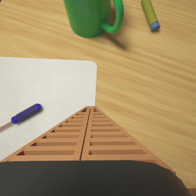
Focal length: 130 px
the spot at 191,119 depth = 19 centimetres
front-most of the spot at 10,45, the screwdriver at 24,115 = the screwdriver at 24,115
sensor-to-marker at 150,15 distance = 21 centimetres
